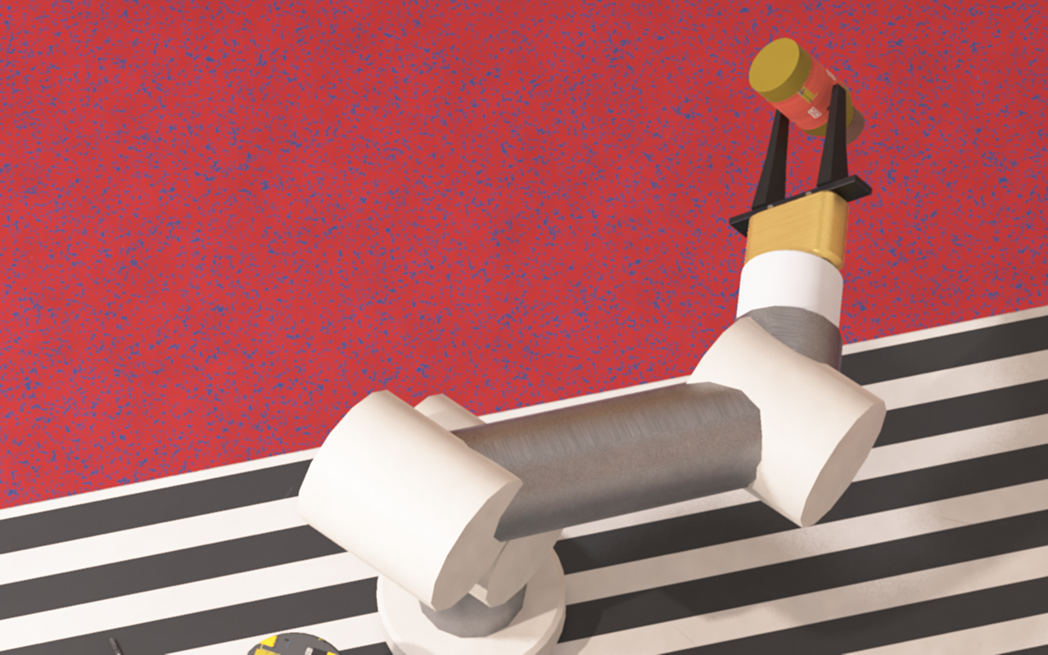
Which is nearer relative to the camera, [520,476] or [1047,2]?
[520,476]

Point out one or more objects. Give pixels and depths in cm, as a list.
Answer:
- bottle (801,88): 296.9 cm

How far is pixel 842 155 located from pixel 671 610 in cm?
35.2

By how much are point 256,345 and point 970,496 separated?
1193mm

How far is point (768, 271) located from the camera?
9.474 feet

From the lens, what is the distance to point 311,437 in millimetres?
4017

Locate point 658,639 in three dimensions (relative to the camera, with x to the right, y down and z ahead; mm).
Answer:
(97, 225, 2984)

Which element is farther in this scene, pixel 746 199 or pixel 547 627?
pixel 746 199

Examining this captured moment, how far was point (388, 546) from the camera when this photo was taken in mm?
2697

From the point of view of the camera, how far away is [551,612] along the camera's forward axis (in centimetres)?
295.6

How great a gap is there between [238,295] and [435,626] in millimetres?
1189

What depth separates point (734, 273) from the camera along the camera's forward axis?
410.0 centimetres

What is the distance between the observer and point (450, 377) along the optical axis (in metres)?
4.05

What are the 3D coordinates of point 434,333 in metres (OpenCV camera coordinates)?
(-0.088, 0.006, 4.071)

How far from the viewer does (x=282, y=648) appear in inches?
112.19

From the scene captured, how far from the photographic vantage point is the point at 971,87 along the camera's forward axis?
4202 millimetres

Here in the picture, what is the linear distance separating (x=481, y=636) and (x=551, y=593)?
61mm

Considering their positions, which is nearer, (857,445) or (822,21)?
(857,445)
